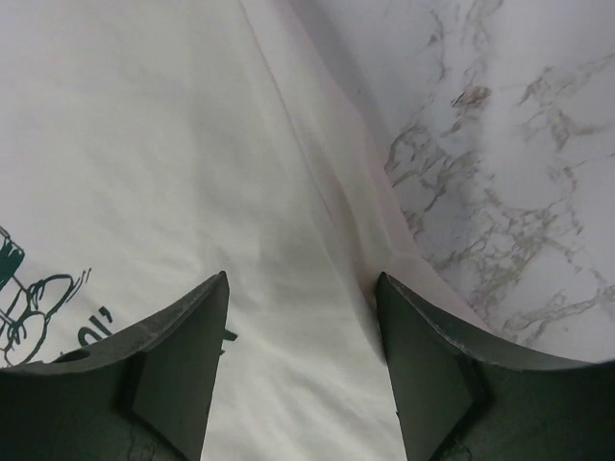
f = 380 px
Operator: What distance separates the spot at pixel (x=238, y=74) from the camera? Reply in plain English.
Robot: The camera sees the spot at pixel (x=238, y=74) at a depth of 15.8 cm.
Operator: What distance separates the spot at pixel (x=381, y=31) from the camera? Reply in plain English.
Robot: The camera sees the spot at pixel (x=381, y=31) at a depth of 14.1 cm.
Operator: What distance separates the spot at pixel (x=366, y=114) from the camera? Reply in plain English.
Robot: The camera sees the spot at pixel (x=366, y=114) at a depth of 15.0 cm.
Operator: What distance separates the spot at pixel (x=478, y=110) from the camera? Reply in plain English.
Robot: The camera sees the spot at pixel (x=478, y=110) at a depth of 14.0 cm.
